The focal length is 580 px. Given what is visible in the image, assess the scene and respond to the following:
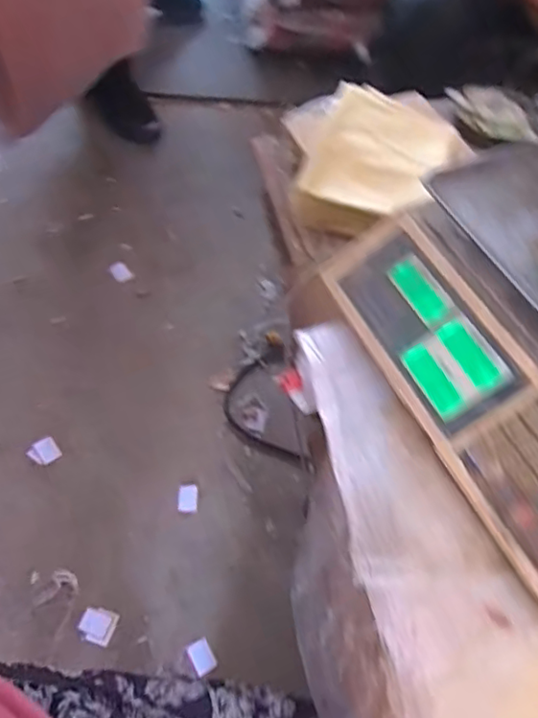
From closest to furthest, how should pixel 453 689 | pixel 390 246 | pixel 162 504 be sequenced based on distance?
pixel 453 689, pixel 390 246, pixel 162 504

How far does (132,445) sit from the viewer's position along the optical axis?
980 mm

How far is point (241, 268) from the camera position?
3.953 feet

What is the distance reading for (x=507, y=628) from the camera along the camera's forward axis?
1.337 ft

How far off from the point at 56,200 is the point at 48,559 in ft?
2.365

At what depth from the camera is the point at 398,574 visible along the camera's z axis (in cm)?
42.8

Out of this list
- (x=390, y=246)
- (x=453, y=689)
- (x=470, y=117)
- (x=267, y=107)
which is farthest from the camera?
(x=267, y=107)

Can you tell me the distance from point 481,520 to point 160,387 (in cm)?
69.8

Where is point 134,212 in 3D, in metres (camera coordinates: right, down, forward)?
(-0.285, -0.311, 1.207)

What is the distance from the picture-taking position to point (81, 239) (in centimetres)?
117.4

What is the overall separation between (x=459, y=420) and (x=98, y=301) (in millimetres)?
822

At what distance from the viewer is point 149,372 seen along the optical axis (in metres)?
1.051

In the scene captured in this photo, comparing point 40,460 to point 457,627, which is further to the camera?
point 40,460

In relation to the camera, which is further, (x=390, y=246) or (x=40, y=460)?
(x=40, y=460)

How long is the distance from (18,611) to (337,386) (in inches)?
25.14

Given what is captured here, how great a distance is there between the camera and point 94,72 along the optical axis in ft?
2.044

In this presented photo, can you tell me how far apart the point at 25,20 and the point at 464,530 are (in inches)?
21.98

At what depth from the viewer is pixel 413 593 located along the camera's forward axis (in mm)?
421

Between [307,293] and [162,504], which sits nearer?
[307,293]

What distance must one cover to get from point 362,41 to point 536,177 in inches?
46.92

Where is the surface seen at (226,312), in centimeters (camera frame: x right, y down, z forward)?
(-8.4, -9.1, 112.0)

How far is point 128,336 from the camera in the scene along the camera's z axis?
1.079 meters

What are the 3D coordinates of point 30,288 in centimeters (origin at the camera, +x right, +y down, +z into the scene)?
(-46.4, -13.9, 111.0)
